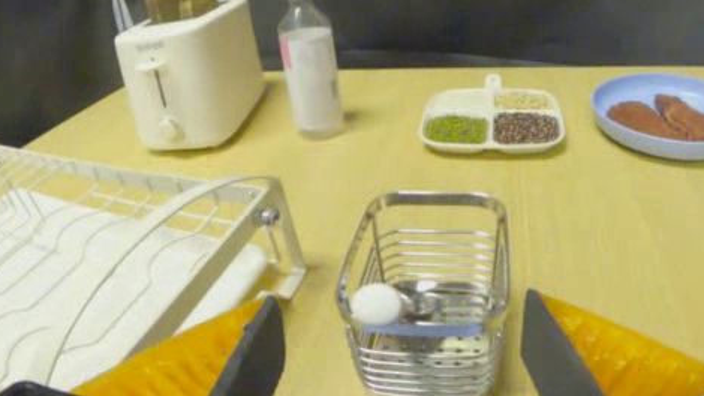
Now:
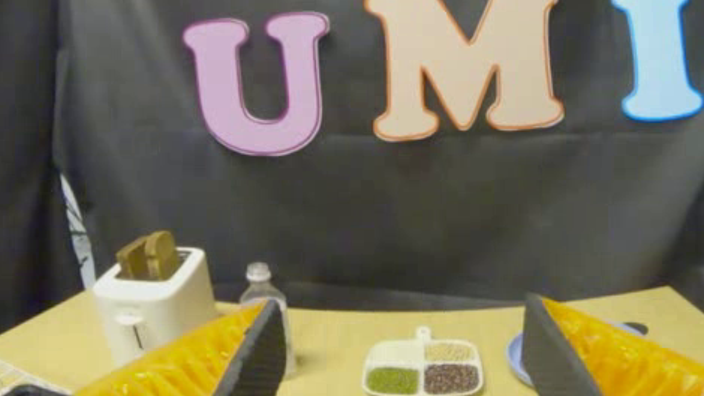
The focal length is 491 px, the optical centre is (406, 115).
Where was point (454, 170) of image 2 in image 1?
out of view
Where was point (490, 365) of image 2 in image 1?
[572, 116]
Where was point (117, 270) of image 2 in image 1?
[147, 22]
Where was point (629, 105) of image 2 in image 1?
out of view
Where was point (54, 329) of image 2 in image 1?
[93, 127]
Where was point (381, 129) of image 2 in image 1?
out of view
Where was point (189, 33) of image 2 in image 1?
out of view
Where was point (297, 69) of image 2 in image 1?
out of view
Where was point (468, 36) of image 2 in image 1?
out of view
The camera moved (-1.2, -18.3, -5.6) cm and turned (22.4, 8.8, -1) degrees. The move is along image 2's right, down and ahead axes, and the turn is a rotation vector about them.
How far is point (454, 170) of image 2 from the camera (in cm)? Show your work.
Same point in image 1: out of view, so can't triangulate
Depth ≈ 91.2 cm
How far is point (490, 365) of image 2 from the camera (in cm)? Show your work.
Same point in image 1: (572, 116)
Lens distortion: too large to triangulate
Depth ≈ 59.5 cm
